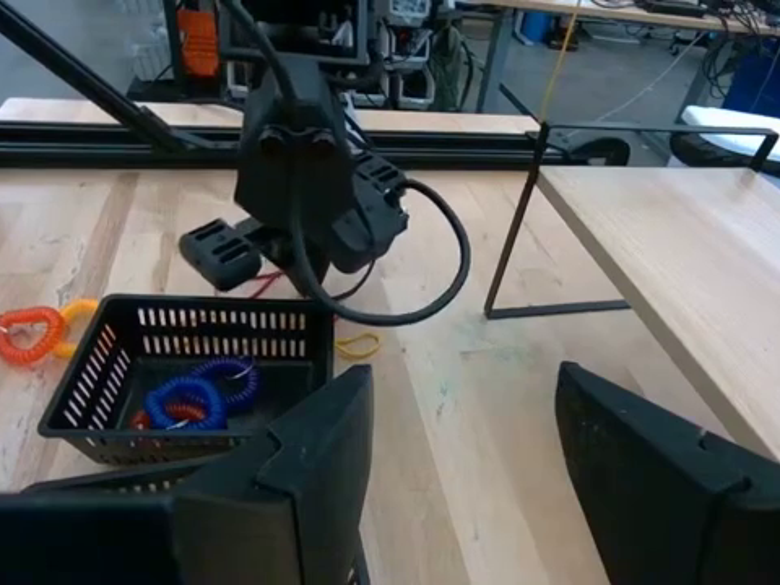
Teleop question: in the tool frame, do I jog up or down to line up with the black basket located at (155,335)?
Down.
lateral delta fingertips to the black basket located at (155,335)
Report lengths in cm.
19.5 centimetres left.
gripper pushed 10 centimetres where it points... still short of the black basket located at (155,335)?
Yes
